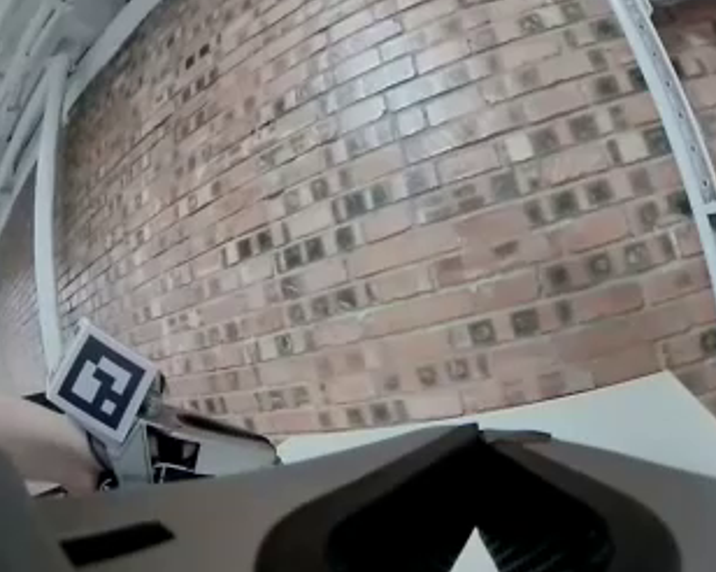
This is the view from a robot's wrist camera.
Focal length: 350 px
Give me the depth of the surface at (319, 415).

804 mm

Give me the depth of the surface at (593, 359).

496 mm

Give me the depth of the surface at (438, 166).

621 mm

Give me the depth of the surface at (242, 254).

897 mm

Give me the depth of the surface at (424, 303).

652 mm

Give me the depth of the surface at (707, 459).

219 mm

